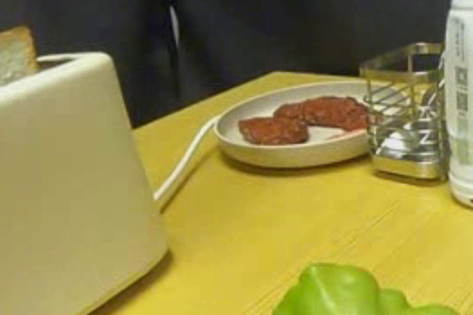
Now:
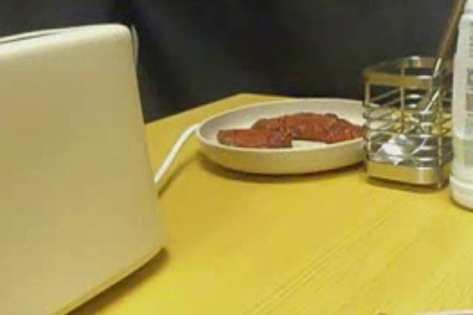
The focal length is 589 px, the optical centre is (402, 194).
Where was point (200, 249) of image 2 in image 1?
[205, 250]
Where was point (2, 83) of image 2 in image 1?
out of view
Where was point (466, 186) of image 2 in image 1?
[463, 184]
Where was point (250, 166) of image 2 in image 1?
[262, 161]
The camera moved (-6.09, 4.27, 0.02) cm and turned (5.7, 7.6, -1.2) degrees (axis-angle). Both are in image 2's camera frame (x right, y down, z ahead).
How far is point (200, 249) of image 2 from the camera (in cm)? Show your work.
In image 1: (205, 250)
Lens distortion: too large to triangulate
Depth by eye ~ 38.0 cm
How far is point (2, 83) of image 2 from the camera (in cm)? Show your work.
In image 1: out of view, so can't triangulate
Depth by eye ~ 22.6 cm
